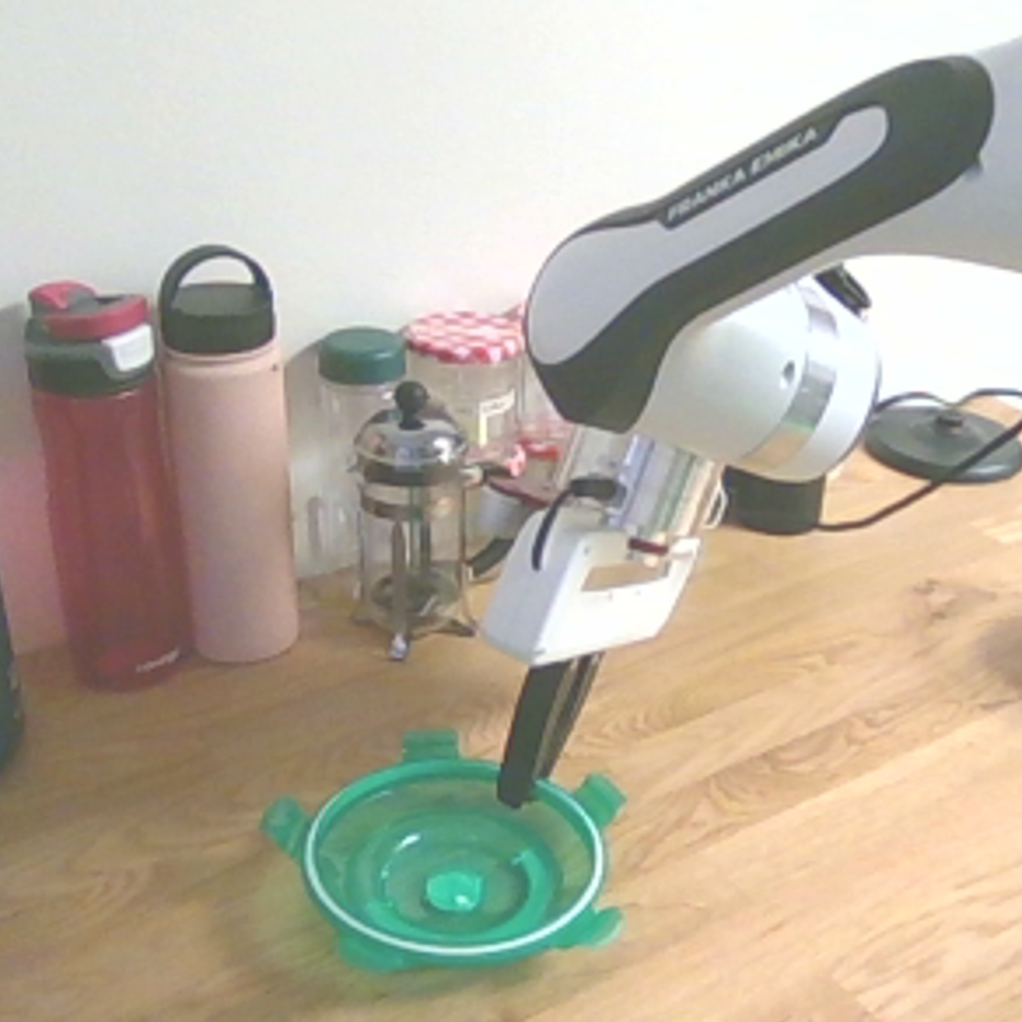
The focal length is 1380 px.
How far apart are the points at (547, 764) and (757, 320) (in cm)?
31.1
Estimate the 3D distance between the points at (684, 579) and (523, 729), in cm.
14.7
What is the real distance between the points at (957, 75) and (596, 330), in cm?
18.8
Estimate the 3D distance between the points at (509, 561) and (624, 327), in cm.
15.8
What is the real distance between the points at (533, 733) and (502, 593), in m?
0.11
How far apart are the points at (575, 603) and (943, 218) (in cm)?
29.7
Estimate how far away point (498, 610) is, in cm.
69.5
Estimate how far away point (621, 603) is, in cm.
77.8
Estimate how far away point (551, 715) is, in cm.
76.6
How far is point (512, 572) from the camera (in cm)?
69.5
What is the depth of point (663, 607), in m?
0.85
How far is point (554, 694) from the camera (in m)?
0.76
